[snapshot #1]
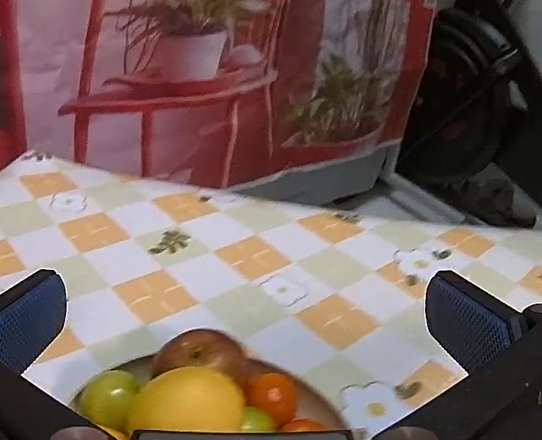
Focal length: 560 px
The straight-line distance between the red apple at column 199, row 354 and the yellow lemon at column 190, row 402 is 7 cm.
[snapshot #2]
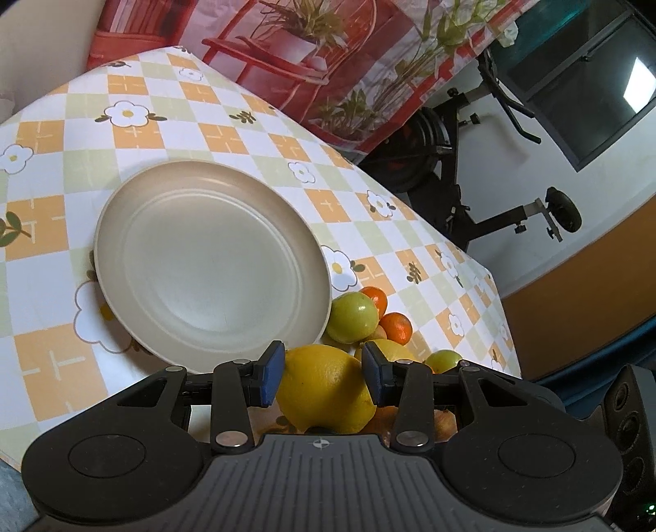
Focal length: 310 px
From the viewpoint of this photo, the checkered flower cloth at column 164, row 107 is 30 cm away.
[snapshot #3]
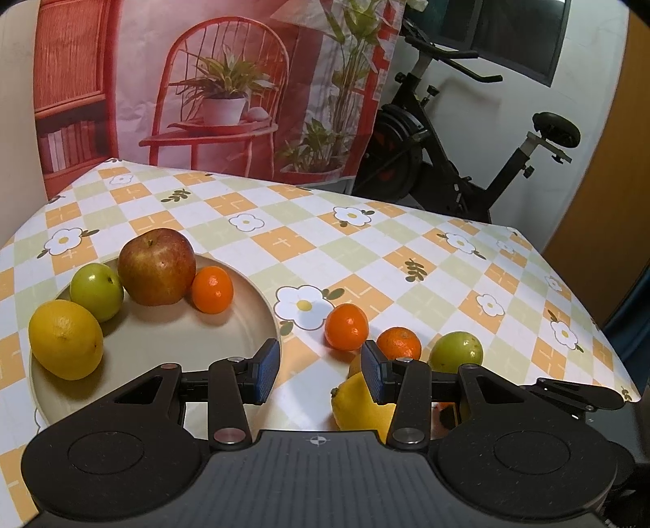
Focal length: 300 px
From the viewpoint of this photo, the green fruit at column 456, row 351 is 22 cm away.
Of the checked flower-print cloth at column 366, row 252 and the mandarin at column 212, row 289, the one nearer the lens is the mandarin.
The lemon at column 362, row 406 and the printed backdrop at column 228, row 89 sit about 86 cm from each other.
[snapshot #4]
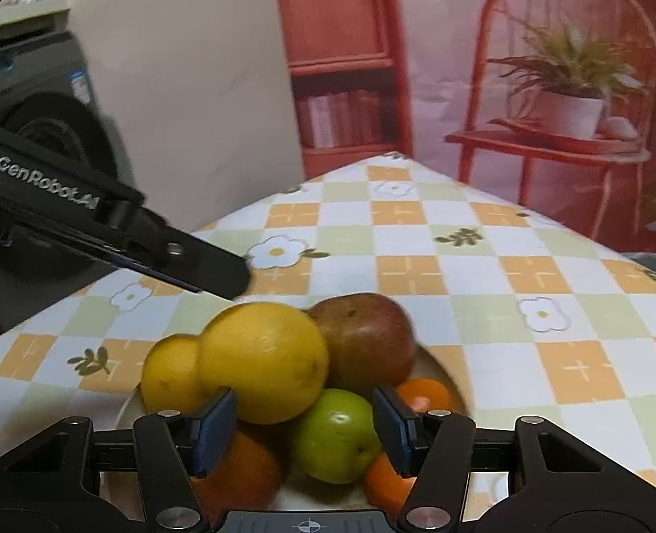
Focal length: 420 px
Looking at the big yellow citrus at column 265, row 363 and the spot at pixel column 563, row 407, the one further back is the spot at pixel column 563, row 407.
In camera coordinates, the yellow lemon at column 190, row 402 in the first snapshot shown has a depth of 28 cm.
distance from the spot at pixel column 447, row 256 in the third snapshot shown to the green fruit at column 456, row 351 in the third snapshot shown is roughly 22 cm
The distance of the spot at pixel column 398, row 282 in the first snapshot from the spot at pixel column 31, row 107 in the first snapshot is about 61 cm.
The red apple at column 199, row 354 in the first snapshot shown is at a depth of 35 cm.
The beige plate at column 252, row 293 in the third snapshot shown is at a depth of 24 cm.
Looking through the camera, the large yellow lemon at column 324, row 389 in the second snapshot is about 15 cm away.
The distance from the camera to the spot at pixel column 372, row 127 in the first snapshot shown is 140 cm.
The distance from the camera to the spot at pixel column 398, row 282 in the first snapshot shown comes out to 54 cm.
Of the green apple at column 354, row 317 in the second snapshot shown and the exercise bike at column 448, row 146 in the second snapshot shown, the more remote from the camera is the exercise bike.
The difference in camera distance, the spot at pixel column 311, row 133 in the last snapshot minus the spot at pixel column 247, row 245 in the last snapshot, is 36 cm.
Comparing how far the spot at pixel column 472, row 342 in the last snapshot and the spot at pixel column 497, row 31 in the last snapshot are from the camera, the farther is the spot at pixel column 497, row 31 in the last snapshot.
